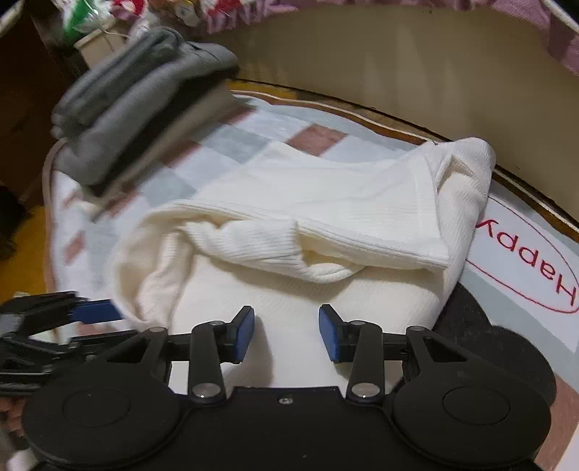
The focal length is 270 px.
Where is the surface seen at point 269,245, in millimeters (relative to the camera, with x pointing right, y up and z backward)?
(-9, 3, -141)

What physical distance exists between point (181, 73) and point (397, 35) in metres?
0.329

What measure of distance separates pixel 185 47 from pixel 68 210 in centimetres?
44.6

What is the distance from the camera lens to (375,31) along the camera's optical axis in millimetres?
259

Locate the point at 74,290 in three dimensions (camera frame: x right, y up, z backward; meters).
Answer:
(-0.327, -0.059, -0.321)

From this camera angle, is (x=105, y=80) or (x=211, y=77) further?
(x=211, y=77)

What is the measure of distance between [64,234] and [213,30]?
58.7 cm

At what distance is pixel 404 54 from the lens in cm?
25.8

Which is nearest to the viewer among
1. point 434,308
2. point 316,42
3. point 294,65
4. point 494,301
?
point 434,308

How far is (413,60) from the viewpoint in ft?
0.838

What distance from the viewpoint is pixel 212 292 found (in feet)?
0.577

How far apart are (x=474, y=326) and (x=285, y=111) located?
43.3 centimetres

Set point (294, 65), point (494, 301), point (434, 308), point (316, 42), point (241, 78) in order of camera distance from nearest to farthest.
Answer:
point (434, 308), point (494, 301), point (316, 42), point (294, 65), point (241, 78)

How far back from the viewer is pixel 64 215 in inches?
18.90

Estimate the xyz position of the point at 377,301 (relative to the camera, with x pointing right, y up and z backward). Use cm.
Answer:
(5.1, -2.8, -14.4)

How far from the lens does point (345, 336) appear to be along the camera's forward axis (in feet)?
0.330

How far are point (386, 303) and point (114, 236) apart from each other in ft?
1.288

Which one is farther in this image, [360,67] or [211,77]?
[211,77]

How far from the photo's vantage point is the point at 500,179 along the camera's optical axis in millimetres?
242

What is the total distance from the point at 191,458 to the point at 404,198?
0.193 meters

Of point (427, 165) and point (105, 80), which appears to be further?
point (105, 80)

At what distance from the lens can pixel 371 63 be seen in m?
0.312

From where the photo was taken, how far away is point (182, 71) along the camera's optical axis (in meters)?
0.343
